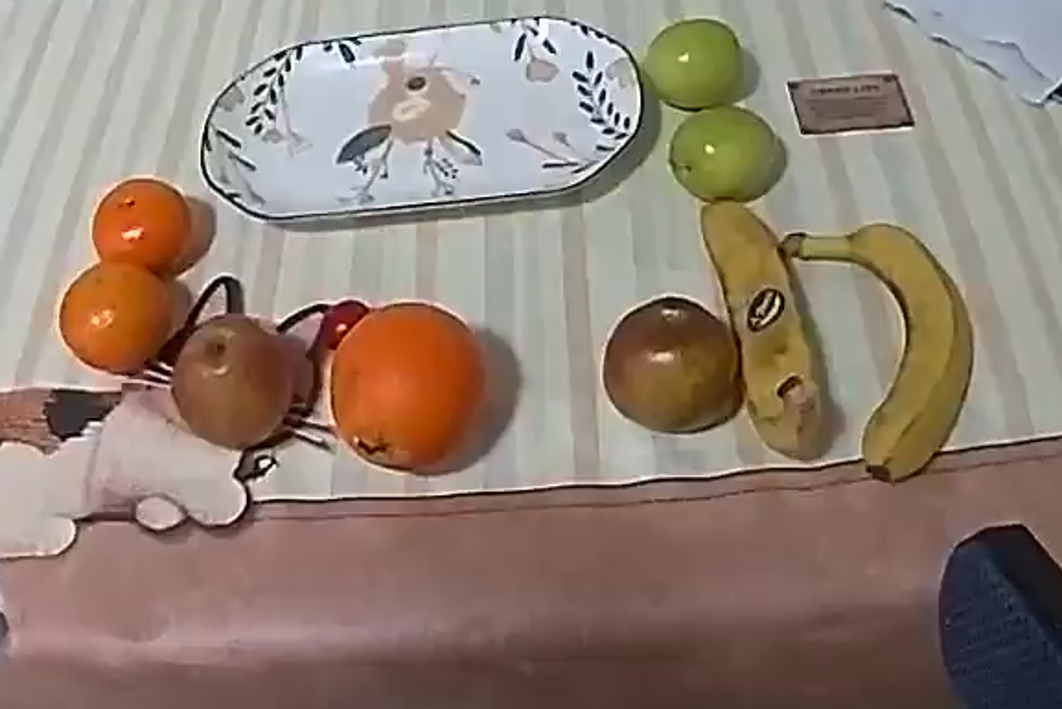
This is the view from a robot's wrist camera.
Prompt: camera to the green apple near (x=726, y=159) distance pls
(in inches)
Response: Estimated at 24.8 inches.

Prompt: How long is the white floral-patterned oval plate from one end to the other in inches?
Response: Around 11.0 inches long.

